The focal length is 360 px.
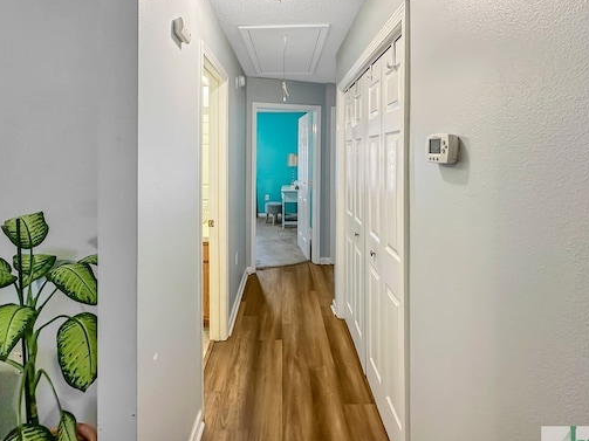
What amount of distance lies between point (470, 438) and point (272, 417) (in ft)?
4.05

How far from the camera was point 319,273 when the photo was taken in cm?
452

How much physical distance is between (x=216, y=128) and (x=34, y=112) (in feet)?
4.97

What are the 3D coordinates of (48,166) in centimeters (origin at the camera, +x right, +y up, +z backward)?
(-85, 19, -122)

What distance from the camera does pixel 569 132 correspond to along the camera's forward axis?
2.04 ft

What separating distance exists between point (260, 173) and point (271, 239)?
2.58m

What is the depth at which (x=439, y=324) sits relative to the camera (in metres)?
1.19

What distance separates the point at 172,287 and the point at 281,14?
1836 mm

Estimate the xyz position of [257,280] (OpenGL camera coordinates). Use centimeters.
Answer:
(-44, -69, -425)

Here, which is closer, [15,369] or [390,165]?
[15,369]

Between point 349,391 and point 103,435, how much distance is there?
4.83 ft

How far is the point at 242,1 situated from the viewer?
201 centimetres

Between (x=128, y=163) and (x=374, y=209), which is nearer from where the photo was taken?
(x=128, y=163)

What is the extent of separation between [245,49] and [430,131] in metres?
2.29

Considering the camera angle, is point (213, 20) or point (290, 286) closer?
point (213, 20)

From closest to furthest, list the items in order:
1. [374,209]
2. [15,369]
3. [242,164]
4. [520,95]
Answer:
[520,95], [15,369], [374,209], [242,164]

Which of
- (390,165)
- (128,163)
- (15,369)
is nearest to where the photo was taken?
(128,163)

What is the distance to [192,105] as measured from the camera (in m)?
1.66

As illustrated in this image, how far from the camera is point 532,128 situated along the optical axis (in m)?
0.72

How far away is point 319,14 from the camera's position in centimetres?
223

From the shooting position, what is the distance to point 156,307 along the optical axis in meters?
1.27

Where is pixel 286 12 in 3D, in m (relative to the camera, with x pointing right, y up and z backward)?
(-0.05, 1.34, -2.20)

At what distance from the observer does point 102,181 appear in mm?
1059
